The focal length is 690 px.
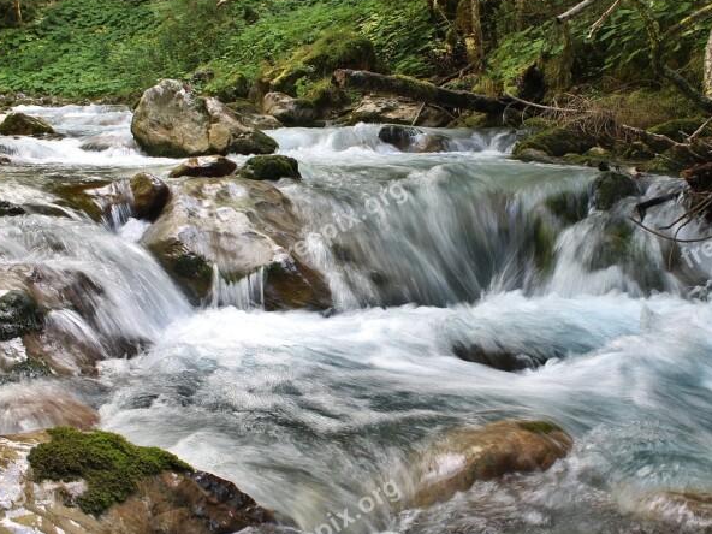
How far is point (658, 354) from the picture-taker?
536 cm

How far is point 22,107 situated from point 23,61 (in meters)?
6.52

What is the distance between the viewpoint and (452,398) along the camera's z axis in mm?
4503

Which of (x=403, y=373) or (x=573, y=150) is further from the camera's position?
(x=573, y=150)

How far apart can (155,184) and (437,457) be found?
4639 mm

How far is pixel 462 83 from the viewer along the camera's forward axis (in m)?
13.7

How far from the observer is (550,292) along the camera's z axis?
278 inches

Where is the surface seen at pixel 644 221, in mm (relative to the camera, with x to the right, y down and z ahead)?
(2996, -469, 7104)

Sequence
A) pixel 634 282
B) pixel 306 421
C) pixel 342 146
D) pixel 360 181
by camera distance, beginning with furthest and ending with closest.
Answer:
1. pixel 342 146
2. pixel 360 181
3. pixel 634 282
4. pixel 306 421

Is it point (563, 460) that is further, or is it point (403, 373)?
point (403, 373)

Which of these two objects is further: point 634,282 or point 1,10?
point 1,10

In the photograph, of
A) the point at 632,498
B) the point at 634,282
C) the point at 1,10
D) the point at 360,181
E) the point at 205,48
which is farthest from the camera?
the point at 1,10

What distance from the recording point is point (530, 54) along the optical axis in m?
12.5

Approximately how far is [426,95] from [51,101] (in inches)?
504

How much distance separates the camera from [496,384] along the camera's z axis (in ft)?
16.0

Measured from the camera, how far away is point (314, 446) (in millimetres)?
3887

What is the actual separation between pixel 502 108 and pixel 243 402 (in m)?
9.19

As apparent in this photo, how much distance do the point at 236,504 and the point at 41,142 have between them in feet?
31.3

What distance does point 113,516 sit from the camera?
2.63 metres

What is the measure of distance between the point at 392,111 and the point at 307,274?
7.68m

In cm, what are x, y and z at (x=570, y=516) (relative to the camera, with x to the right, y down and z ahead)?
(98, 114, 312)

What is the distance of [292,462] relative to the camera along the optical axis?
3.67 m

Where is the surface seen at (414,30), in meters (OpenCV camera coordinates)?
(1.37, -5.55, 16.14)
